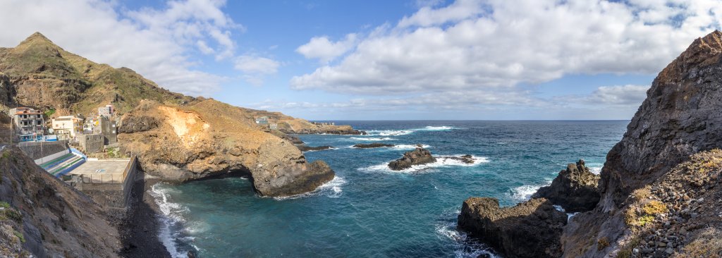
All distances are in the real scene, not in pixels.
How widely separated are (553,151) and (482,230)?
184 feet

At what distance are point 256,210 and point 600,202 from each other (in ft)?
91.5

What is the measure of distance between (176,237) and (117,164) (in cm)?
2116

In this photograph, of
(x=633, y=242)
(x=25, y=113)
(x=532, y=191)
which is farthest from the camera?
(x=25, y=113)

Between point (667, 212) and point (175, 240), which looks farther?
point (175, 240)

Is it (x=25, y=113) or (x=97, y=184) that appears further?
(x=25, y=113)

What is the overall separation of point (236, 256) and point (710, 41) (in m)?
27.9

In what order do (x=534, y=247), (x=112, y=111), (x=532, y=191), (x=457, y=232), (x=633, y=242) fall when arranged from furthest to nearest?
(x=112, y=111)
(x=532, y=191)
(x=457, y=232)
(x=534, y=247)
(x=633, y=242)

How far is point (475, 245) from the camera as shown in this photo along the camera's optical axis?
23.3 m

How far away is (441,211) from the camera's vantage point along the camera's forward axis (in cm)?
3058

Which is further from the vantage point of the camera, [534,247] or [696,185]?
[534,247]

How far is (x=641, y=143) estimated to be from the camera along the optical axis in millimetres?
14438

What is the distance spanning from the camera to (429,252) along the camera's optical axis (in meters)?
22.6

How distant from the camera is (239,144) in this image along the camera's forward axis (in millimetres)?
40344

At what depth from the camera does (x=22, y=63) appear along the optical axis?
2921 inches

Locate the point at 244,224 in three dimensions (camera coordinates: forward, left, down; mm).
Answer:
(27438, 10355, 8478)

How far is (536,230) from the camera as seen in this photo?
21703 millimetres

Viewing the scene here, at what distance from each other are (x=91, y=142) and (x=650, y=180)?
58.9 metres

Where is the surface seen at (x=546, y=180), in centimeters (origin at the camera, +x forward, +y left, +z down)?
(4150, -2494, 696)

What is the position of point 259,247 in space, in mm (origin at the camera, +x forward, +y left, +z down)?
(23297, 7677, 8899)

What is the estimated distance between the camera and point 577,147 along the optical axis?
7619 cm

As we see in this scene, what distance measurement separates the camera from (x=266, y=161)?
37.9 m

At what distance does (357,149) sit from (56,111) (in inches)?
2661
